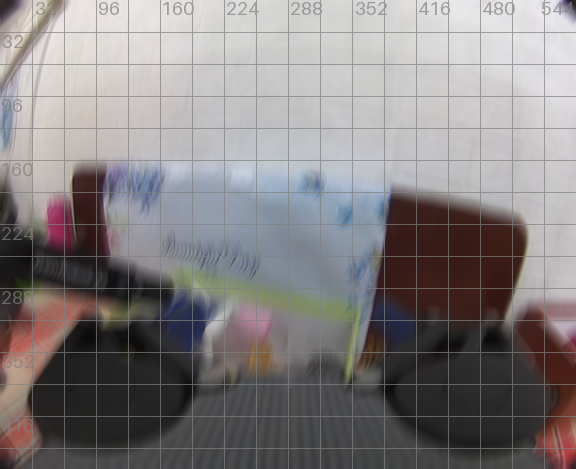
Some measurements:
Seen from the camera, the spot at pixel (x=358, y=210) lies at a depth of 30.6 cm.
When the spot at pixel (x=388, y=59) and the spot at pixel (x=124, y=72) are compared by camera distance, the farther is the spot at pixel (x=124, y=72).
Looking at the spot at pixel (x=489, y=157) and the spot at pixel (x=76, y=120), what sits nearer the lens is the spot at pixel (x=489, y=157).
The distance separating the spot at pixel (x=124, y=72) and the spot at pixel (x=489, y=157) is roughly 61.9 cm.
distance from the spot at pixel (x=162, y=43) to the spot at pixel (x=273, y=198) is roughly 34.8 cm
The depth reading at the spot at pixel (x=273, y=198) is 32.9 cm.
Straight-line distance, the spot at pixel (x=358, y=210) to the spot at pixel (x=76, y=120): 63.6 cm.
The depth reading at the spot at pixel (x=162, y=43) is 33.6 cm.
